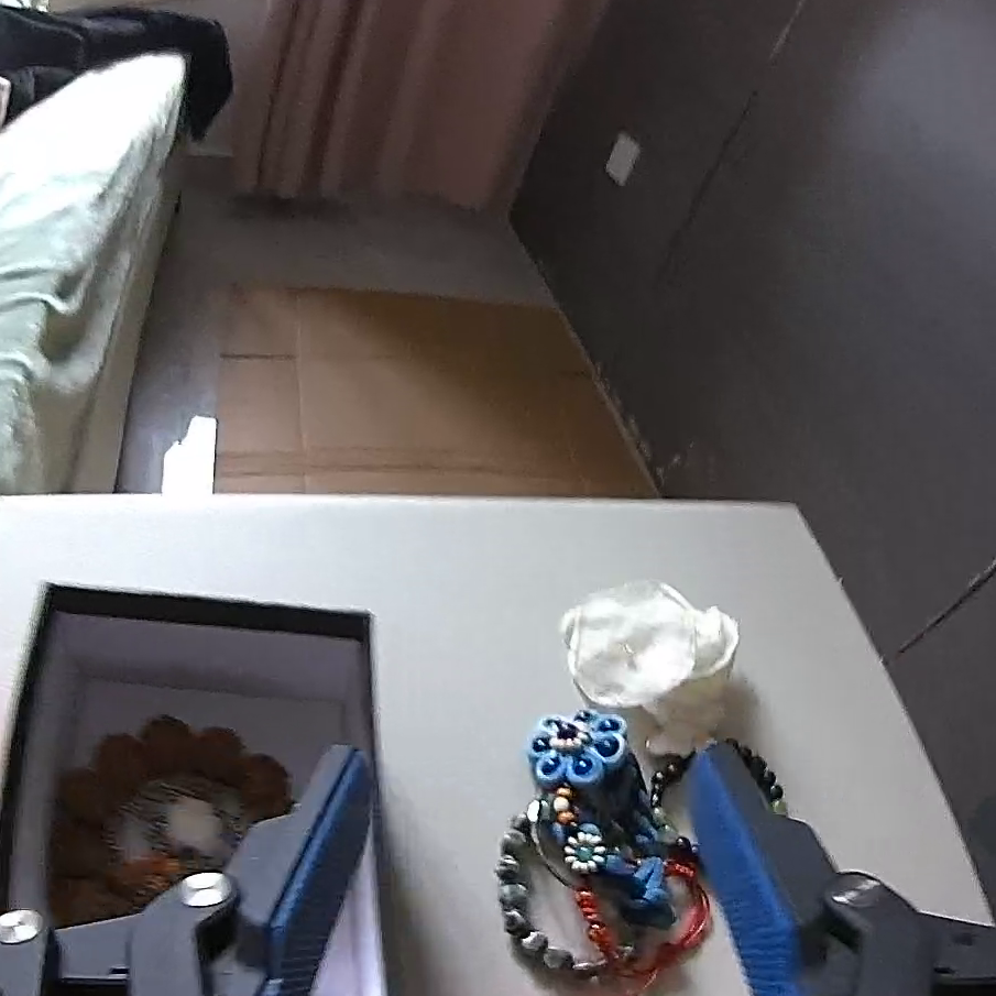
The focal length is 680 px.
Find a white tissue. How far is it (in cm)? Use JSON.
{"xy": [641, 643], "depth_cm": 27.8}
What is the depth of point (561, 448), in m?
1.09
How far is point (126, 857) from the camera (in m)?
0.17
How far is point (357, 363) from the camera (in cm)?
105.9
